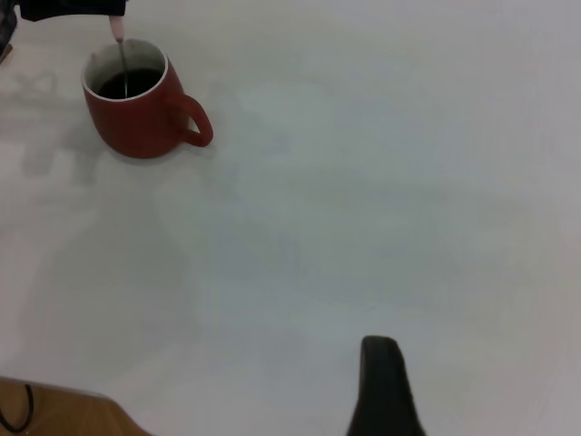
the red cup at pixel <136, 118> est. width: 9.7 centimetres
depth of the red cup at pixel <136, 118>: 51.6 centimetres
